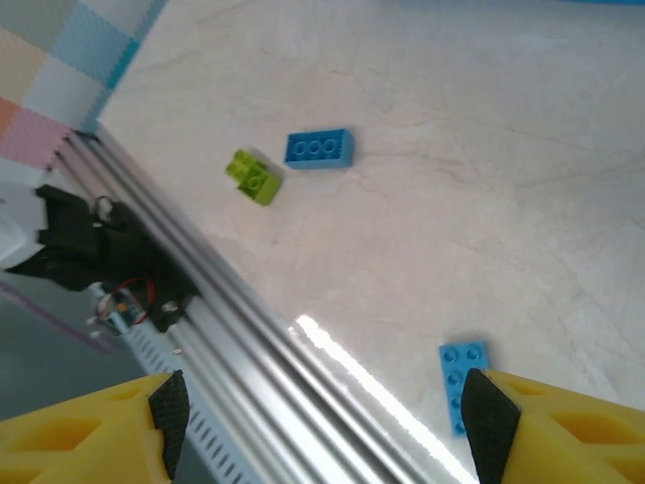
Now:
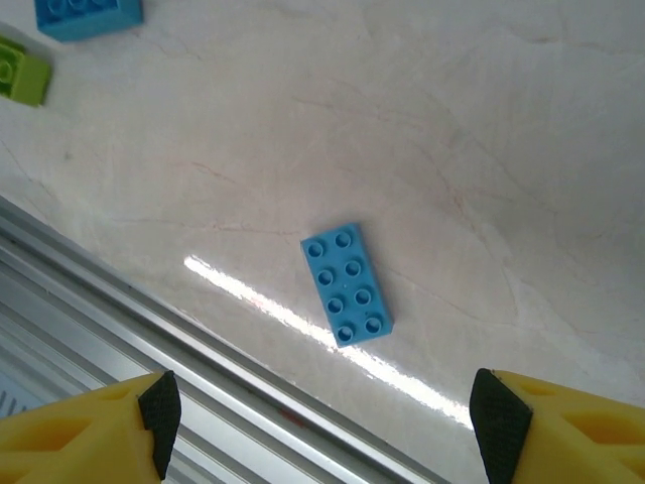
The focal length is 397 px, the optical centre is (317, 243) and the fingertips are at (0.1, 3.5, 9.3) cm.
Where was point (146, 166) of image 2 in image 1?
[329, 261]
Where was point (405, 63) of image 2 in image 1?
[543, 231]
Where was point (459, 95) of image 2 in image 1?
[585, 264]
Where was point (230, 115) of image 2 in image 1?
[399, 240]
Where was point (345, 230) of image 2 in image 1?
[475, 346]
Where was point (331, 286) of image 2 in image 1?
[456, 387]
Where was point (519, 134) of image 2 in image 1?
[634, 305]
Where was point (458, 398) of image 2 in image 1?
out of view
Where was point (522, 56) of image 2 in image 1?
[642, 245]
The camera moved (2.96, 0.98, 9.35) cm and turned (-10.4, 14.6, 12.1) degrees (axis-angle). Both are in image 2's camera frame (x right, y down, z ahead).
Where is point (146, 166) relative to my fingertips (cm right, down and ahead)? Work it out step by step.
Same point in image 1: (329, 261)
Lens distortion: small
With the camera's turn undone = (329, 261) rotated by (10.4, -14.6, -12.1) degrees = (222, 196)
Shift in x = 222 - 146 = 76 px
Pixels from centre = 222 - 317 = -95 px
Depth = (focal length × move right - pixels from centre × move ahead) / shift = (397 × 2.96 - (-95) × 9.35) / 76 = (1175.12 - (-888.25)) / 76 = 2063.37 / 76 = 27.1 cm
Right of the camera = (x - centre x) × depth / focal length = (146 - 317) × 27.1 / 397 = -11.7 cm
Down from the camera = (y - centre y) × depth / focal length = (166 - 243) × 27.1 / 397 = -5.3 cm
Offset = (right, down, depth) - fingertips = (-11.7, -5.3, 27.1) - (0.1, 3.5, 9.3) = (-11.8, -8.8, 17.8) cm
Between the fingers? no
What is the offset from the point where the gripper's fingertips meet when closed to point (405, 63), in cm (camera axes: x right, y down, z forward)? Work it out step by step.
Same point in image 1: (543, 231)
Lens distortion: small
With the camera's turn undone = (543, 231) rotated by (10.4, -14.6, -12.1) degrees = (415, 129)
Shift in y = 129 - 63 = 66 px
Pixels from centre = 129 - 243 = -114 px
Depth = (focal length × move down - pixels from centre × move ahead) / shift = (397 × 0.98 - (-114) × 9.35) / 66 = (389.06 - (-1065.9)) / 66 = 1454.96 / 66 = 22.0 cm
Right of the camera = (x - centre x) × depth / focal length = (405 - 317) × 22.0 / 397 = 4.9 cm
Down from the camera = (y - centre y) × depth / focal length = (63 - 243) × 22.0 / 397 = -10.0 cm
Offset = (right, down, depth) - fingertips = (4.9, -10.0, 22.0) - (0.1, 3.5, 9.3) = (4.8, -13.5, 12.7) cm
Between the fingers? no
